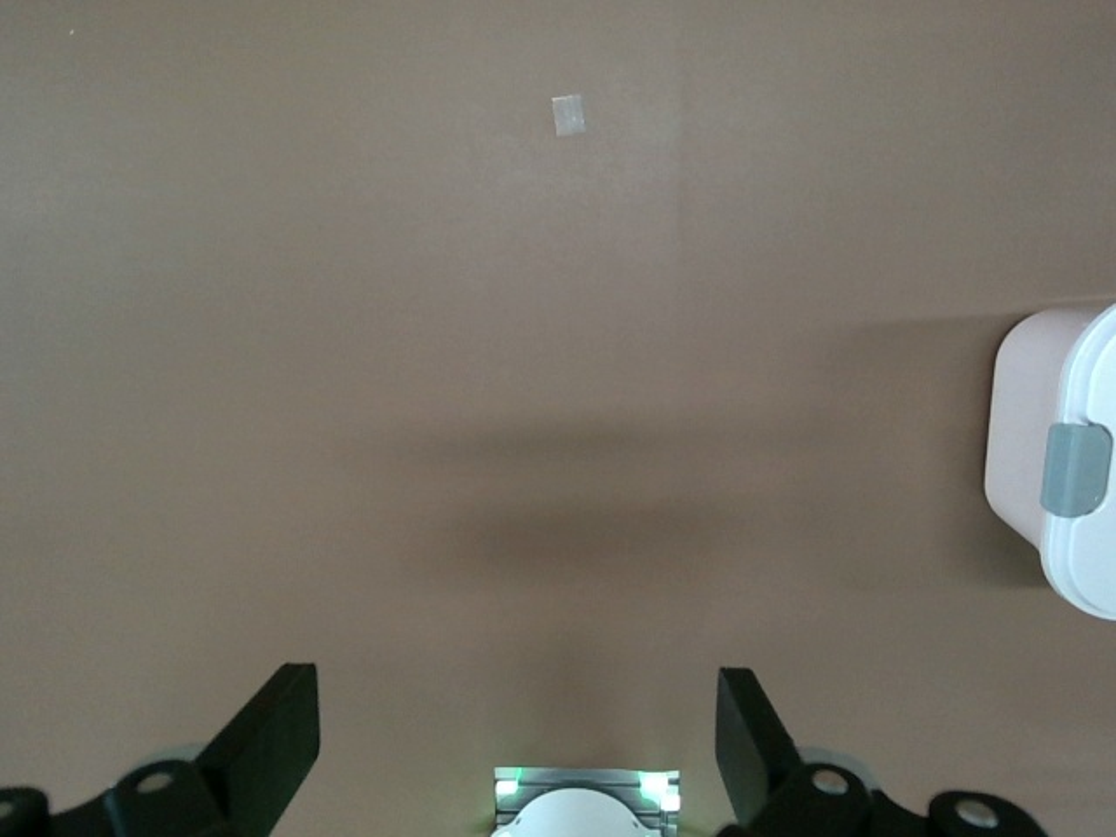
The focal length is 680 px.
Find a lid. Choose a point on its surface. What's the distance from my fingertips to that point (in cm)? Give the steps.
Where the fingertips would meet: pixel (521, 681), depth ≈ 16.4 cm
Lid: pixel (1078, 492), depth ≈ 45.7 cm
Forward = object depth - fingertip depth = 45.7 - 16.4 = 29.3 cm
Right of the fingertips ≈ 36.2 cm
Down from the fingertips ≈ -1.7 cm
Distance = sqrt(forward^2 + right^2 + down^2) = sqrt(29.3^2 + 36.2^2 + (-1.7)^2) = 46.6 cm
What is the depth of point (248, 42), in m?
0.55
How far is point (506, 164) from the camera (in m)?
0.56
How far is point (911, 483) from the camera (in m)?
0.61
